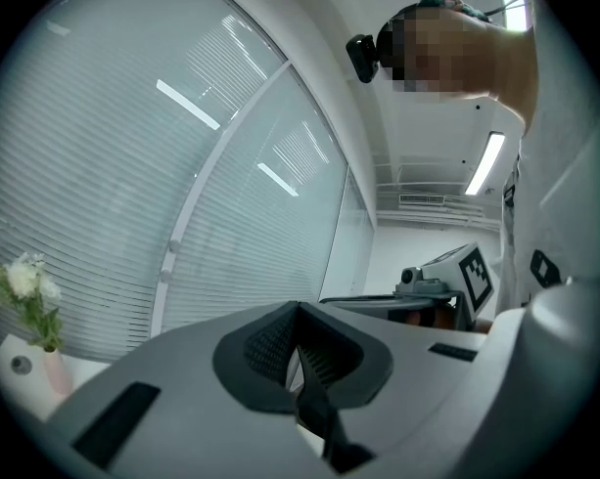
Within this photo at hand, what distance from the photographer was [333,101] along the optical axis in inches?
40.05

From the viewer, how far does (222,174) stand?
47.0cm

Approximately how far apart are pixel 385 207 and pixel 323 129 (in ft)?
8.345

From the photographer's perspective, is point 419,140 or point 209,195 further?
point 419,140

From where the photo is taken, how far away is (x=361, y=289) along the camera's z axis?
2594mm

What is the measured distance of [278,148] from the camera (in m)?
0.666

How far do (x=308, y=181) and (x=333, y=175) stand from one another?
399 mm

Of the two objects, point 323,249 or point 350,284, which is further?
point 350,284

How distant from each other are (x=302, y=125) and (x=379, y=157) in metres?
2.181

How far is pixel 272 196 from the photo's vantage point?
0.679 metres

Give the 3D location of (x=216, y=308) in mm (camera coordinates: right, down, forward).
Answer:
(-323, 272, 504)

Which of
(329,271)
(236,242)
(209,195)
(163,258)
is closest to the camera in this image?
(163,258)

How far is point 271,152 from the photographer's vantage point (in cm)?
63.5

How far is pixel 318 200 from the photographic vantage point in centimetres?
102.5

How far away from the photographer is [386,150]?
2078 millimetres

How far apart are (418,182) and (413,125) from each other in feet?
3.829

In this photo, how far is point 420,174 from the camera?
217.5 centimetres

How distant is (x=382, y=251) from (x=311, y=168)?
105.87 inches

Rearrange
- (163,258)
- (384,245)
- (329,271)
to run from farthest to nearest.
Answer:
(384,245), (329,271), (163,258)

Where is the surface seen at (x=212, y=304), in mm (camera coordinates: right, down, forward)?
(-330, 250, 490)

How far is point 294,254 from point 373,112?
7.706 ft

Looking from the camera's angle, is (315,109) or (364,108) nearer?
(315,109)

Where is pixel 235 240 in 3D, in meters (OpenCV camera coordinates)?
(-0.252, 0.007, 0.549)
